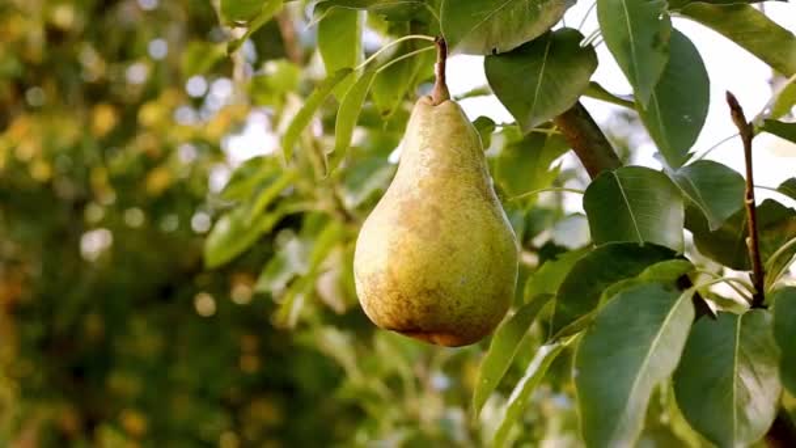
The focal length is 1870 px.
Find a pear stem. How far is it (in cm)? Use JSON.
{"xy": [440, 74], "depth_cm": 87.0}
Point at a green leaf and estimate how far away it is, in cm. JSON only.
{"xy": [678, 101], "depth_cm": 80.4}
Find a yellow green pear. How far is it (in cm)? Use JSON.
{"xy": [437, 235], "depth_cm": 78.6}
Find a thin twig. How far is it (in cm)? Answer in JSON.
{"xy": [750, 199], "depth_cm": 79.9}
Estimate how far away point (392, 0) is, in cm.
87.0
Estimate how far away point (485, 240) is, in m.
0.790
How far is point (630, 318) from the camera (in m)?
0.766
